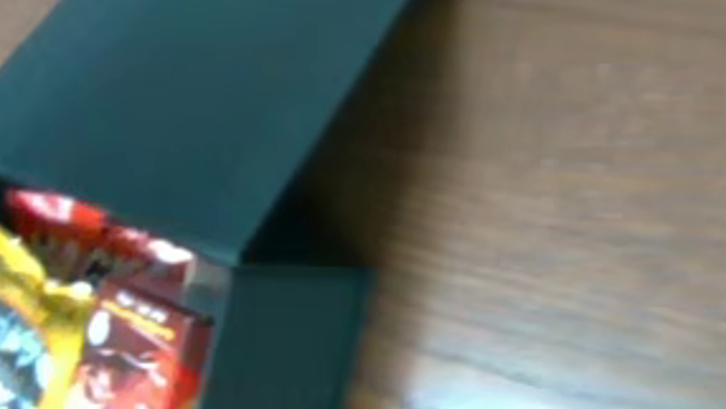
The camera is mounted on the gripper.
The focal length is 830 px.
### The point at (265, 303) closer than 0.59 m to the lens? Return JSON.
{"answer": true}

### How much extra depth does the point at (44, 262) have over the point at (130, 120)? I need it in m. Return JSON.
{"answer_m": 0.074}

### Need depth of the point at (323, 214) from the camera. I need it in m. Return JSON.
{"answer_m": 0.391}

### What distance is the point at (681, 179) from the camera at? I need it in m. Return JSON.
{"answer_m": 0.289}

